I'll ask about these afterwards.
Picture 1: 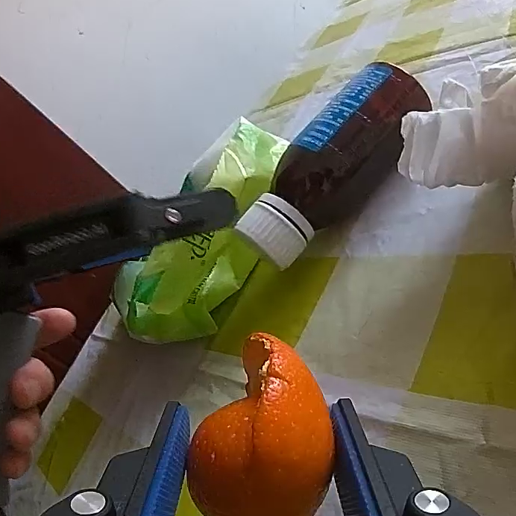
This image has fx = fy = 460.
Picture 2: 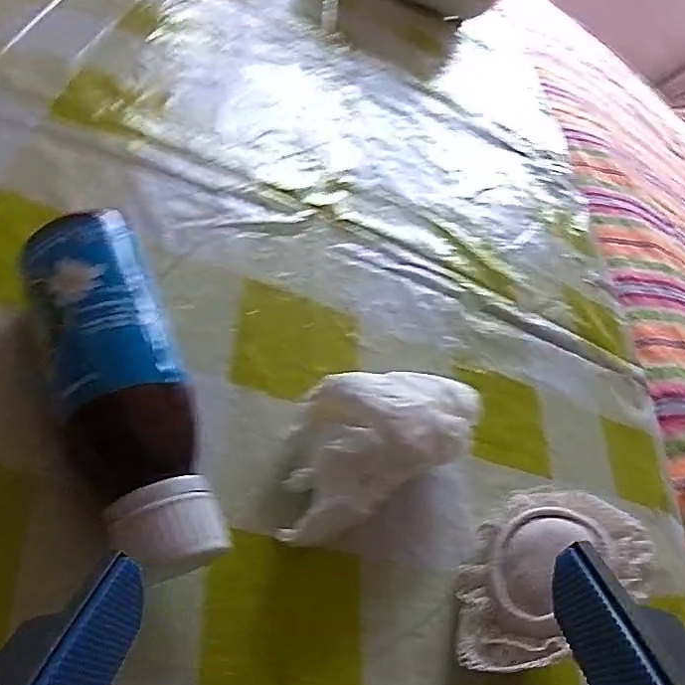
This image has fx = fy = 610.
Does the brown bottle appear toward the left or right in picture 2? Left
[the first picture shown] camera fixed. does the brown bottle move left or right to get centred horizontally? Left
